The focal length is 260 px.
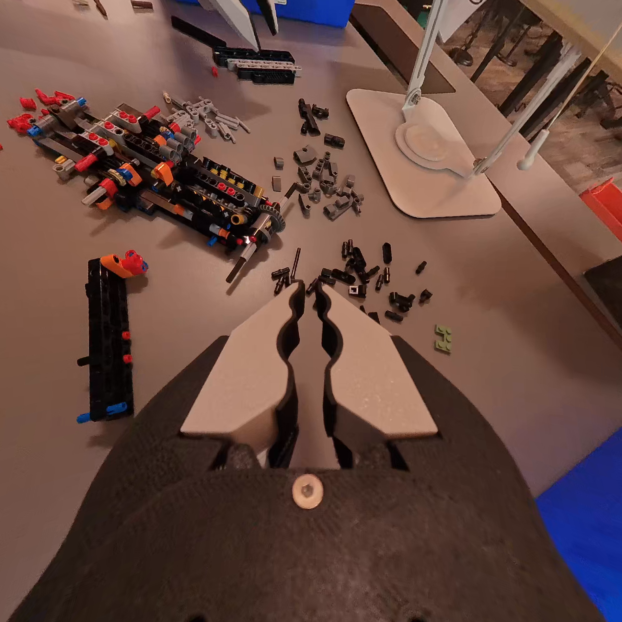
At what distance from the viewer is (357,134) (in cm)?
33.3

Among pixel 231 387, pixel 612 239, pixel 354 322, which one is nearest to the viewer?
pixel 231 387

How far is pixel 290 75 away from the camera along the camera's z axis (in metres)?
0.334

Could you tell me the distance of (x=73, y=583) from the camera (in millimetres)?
41

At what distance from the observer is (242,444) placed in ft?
0.197

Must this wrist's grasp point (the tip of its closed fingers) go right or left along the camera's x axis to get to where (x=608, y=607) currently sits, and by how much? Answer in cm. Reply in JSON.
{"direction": "right", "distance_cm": 12.4}

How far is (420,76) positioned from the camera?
33.6cm

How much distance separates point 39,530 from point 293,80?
0.473m

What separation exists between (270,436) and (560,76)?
35.7 centimetres

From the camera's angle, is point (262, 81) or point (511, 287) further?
point (262, 81)

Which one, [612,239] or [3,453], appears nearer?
[3,453]

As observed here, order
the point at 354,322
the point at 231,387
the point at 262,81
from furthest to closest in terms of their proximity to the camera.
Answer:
the point at 262,81 > the point at 354,322 > the point at 231,387

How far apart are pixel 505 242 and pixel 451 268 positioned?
4.07 inches

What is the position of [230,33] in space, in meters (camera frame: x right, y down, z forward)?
(-0.109, -0.373, 0.351)

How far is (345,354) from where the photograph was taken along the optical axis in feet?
0.283

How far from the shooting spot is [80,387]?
0.163 metres

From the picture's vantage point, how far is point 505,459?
0.059 m

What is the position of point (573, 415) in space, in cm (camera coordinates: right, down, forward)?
(24.5, 9.8, 24.3)

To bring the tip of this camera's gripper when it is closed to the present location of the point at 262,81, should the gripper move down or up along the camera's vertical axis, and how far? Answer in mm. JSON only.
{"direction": "up", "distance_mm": 271}

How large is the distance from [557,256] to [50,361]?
51.9 cm

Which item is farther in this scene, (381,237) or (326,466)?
(381,237)

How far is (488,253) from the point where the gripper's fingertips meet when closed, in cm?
26.1

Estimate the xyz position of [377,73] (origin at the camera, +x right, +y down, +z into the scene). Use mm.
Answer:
(104, -369, 405)

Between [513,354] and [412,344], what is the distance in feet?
0.362

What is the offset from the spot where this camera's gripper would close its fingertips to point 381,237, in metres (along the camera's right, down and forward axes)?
(0.073, -0.062, 0.121)

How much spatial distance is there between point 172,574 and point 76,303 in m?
0.204

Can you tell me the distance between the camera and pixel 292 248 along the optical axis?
242mm
